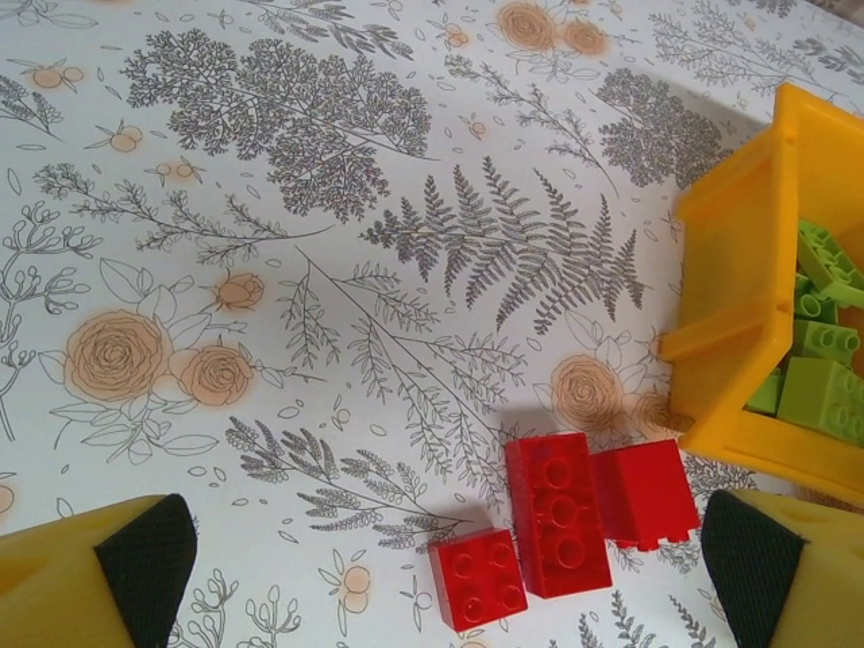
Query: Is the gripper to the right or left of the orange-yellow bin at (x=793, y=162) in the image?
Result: left
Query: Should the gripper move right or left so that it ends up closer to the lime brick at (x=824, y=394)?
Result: right
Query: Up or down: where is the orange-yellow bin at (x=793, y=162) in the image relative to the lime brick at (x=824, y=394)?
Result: up
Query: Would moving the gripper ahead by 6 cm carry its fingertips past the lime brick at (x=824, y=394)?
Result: nope
